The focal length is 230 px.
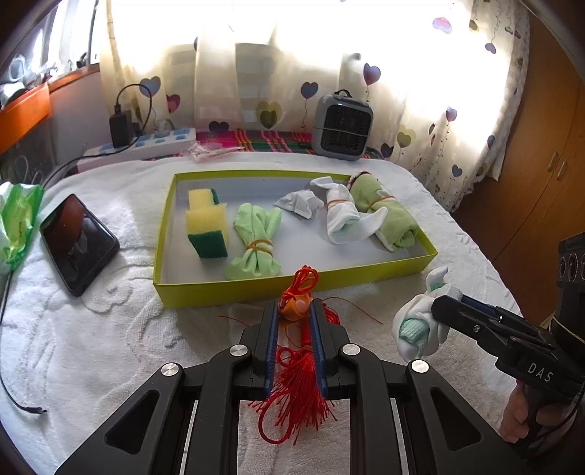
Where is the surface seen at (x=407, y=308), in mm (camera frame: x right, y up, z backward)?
(84, -43, -144)

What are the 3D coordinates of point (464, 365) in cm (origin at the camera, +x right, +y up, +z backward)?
(18.2, -12.3, -16.1)

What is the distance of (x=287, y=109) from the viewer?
449mm

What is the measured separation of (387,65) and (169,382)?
2.261ft

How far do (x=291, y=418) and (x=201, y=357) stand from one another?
3.01 inches

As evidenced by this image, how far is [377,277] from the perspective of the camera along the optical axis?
0.687 ft

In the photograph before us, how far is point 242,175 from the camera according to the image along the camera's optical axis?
25.0 centimetres

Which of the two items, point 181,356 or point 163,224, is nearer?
point 181,356

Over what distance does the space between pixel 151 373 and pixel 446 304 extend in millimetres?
213

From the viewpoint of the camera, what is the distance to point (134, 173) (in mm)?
272

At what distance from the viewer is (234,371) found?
69 millimetres

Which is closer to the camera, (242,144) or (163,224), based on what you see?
(163,224)

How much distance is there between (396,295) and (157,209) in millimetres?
278

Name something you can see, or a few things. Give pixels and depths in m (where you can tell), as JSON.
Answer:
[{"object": "red tassel", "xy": [298, 387], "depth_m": 0.124}, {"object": "phone", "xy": [76, 240]}, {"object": "power strip", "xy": [146, 144], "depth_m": 0.316}, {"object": "green bag", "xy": [16, 219]}, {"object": "yellow-green box", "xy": [256, 291], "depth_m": 0.163}, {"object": "small grey heater", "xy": [342, 128], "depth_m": 0.383}]

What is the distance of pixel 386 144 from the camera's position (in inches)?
21.47

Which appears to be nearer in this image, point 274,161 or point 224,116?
point 274,161

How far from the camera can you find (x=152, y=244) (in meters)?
0.20

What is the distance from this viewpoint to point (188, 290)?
0.14 m
